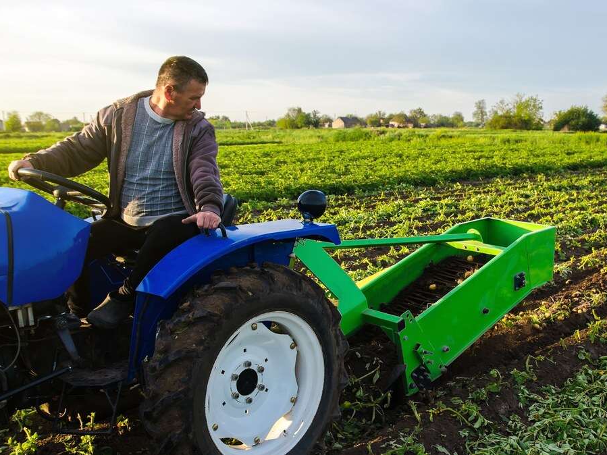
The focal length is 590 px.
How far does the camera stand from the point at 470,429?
3.01 metres

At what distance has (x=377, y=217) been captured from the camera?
864cm

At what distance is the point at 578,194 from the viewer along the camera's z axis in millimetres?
10956

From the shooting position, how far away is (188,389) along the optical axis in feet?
7.55

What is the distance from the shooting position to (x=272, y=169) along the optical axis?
16.5m

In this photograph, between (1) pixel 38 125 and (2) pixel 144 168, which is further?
(1) pixel 38 125

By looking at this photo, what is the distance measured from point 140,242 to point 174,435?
3.36 ft

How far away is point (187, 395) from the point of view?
2.30 meters

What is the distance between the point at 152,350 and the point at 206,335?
39cm

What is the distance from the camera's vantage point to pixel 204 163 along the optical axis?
2.85 meters

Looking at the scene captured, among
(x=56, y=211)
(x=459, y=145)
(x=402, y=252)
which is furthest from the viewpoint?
(x=459, y=145)

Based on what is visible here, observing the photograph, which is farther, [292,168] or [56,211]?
[292,168]

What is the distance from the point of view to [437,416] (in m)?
3.11

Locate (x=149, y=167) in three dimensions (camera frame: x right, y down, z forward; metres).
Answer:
(-0.73, -0.29, 2.90)

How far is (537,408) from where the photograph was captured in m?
3.19

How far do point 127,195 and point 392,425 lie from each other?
1.78 m

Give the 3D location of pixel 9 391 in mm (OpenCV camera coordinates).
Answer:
(-1100, 617, 2336)

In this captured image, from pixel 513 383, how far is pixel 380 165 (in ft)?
44.8

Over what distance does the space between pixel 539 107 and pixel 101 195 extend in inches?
3077

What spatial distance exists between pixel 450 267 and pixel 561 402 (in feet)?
4.69

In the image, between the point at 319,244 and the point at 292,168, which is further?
the point at 292,168

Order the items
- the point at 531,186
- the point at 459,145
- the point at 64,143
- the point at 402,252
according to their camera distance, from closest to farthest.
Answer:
1. the point at 64,143
2. the point at 402,252
3. the point at 531,186
4. the point at 459,145

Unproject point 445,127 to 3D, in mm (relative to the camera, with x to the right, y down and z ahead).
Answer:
(18407, -12936, 75882)
